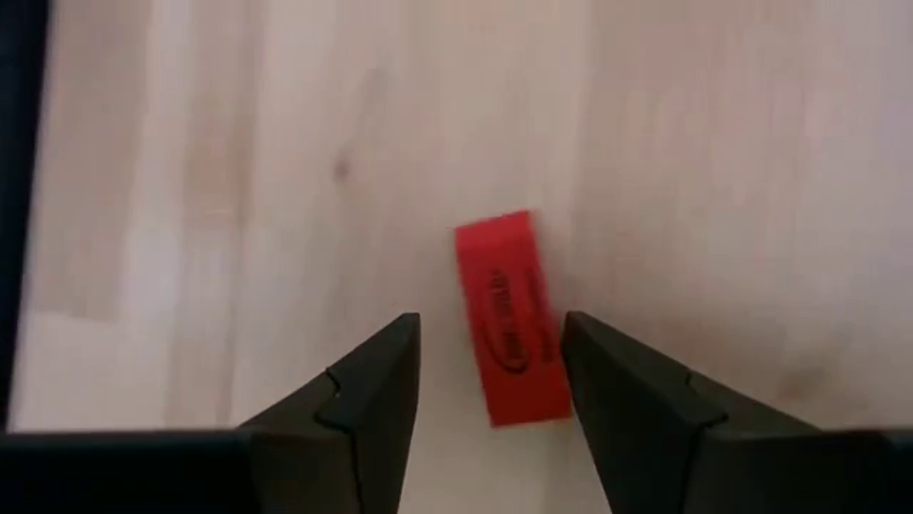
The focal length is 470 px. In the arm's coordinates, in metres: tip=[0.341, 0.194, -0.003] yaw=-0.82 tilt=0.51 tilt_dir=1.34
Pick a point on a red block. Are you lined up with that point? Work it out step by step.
Red block: at (511, 319)
Spot straight below the gripper: (499, 332)
Offset right in the picture ≈ 0.003 m
Offset up in the picture ≈ 0.003 m
Picture right, in the arm's axes = (cos(yaw), sin(yaw)) = (cos(-0.82), sin(-0.82)) = (0.682, -0.731)
Picture up, in the arm's axes = (-sin(yaw), cos(yaw)) = (0.731, 0.682)
Move = offset right × picture right + offset up × picture up = 0.003 × (0.682, -0.731) + 0.003 × (0.731, 0.682) = (0.004, 0.000) m
New position = tip + move = (0.341, 0.194) + (0.004, 0.000) = (0.345, 0.194) m
Distance to move = √(0.004² + 0.000²) = 0.004 m
Lined up (within 0.02 m)? 0.004 < 0.02, so yes
